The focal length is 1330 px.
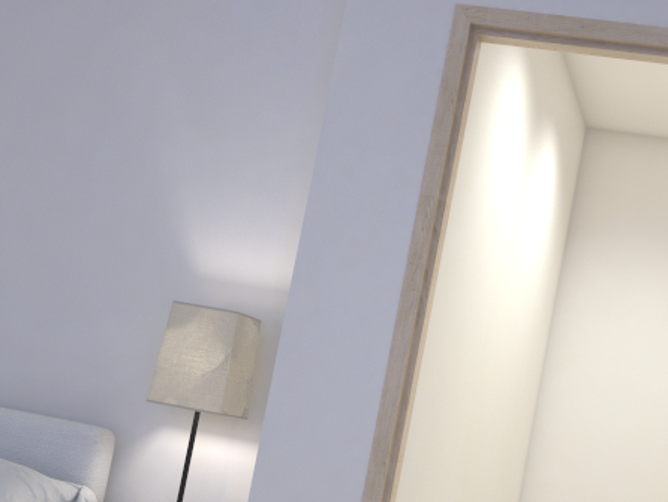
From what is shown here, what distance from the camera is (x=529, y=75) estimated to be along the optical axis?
448cm

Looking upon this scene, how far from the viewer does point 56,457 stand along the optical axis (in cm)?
365

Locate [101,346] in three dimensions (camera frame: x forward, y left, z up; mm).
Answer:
(3861, 666, -277)

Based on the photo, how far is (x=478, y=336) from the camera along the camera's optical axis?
4305mm

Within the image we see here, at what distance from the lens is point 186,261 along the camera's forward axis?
12.6 ft

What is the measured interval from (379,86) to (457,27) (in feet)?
0.82

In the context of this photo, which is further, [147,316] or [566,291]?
[566,291]

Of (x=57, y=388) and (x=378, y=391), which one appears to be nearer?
(x=378, y=391)

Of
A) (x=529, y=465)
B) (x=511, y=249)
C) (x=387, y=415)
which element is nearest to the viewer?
(x=387, y=415)

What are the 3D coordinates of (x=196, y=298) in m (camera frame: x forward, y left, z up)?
(3.81, 0.39, -0.14)

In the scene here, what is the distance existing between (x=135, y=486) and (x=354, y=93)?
1.27 m

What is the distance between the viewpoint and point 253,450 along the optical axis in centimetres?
368

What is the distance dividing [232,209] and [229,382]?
58 centimetres

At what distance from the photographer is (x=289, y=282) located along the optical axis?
12.3ft

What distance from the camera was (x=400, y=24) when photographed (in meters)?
3.47

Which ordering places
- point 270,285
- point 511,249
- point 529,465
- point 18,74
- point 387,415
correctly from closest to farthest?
point 387,415 < point 270,285 < point 18,74 < point 511,249 < point 529,465

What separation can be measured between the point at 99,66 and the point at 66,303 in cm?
71

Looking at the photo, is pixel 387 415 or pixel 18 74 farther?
pixel 18 74

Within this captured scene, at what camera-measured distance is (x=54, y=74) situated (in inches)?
160

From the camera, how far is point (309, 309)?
340cm

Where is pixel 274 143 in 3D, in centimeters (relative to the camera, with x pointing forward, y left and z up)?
(383, 17, 31)

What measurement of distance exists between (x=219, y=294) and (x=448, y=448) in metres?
0.90

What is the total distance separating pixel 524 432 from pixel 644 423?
563 mm
